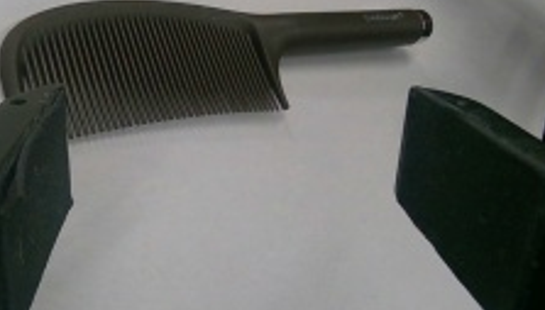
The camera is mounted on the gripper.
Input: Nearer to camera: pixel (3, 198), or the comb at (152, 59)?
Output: pixel (3, 198)
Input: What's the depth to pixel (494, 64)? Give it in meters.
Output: 0.356 m
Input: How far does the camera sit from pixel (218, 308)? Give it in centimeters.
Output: 16.3 cm
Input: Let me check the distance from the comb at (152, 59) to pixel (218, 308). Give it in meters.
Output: 0.089 m
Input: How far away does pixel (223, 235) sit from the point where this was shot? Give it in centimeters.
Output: 17.7 cm
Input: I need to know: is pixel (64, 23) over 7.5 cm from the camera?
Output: yes
